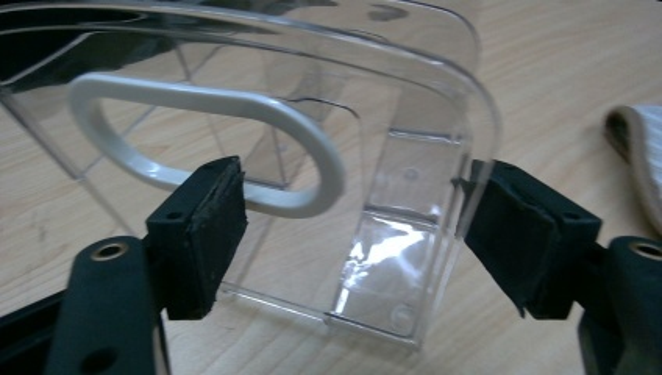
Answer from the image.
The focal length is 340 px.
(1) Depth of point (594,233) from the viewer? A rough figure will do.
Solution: 3 inches
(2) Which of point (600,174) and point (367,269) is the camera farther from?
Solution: point (600,174)
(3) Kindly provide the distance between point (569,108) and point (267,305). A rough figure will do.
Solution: 11 inches
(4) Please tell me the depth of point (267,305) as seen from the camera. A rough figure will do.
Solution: 7 inches
